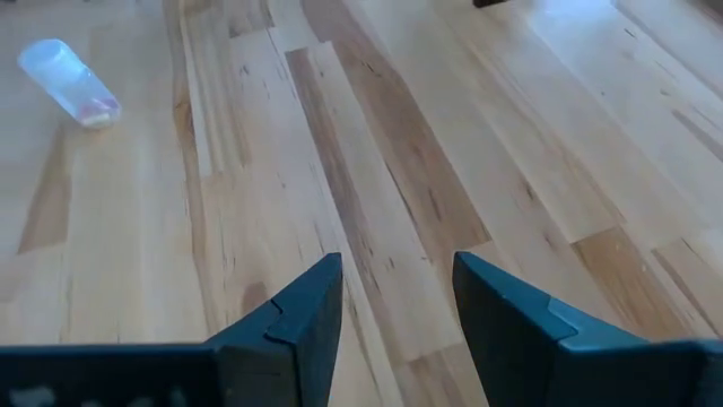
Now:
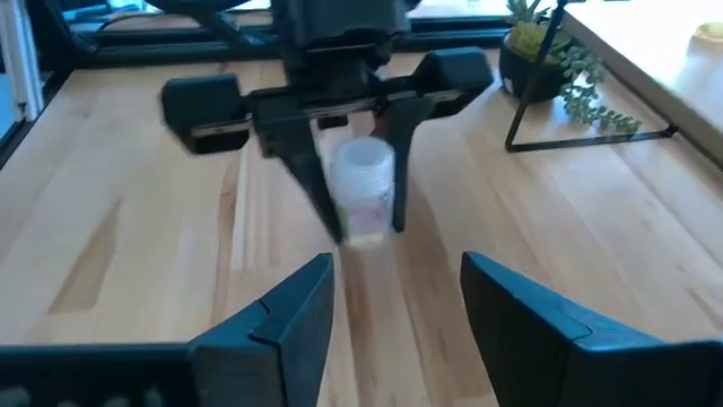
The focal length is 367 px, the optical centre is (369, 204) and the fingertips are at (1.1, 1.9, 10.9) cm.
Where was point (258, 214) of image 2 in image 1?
[217, 115]
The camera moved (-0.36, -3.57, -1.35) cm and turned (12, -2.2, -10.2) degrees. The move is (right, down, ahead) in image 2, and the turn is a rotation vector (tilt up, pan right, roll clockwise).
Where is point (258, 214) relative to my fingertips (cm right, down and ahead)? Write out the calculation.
Same point in image 1: (217, 115)
Lens distortion: small
With the camera's turn undone = (217, 115) rotated by (-12, 2.2, 10.2) degrees = (249, 171)
Disparity in y = 171 - 214 = -43 px
Pixels from centre = 171 - 204 = -33 px
Depth = (focal length * move down - pixels from centre * move ahead) / disparity = (367 * (-3.57) - (-33) * (-1.35)) / (-43) = (-1310.19 - 44.55) / (-43) = -1354.74 / (-43) = 31.5 cm
Right of the camera = (x - centre x) * depth / focal length = (258 - 369) * 31.5 / 367 = -9.5 cm
Down from the camera = (y - centre y) * depth / focal length = (214 - 204) * 31.5 / 367 = 0.9 cm
Offset = (right, down, depth) - fingertips = (-9.5, 0.9, 31.5) - (1.1, 1.9, 10.9) = (-10.6, -1.0, 20.6) cm
Between the fingers? no
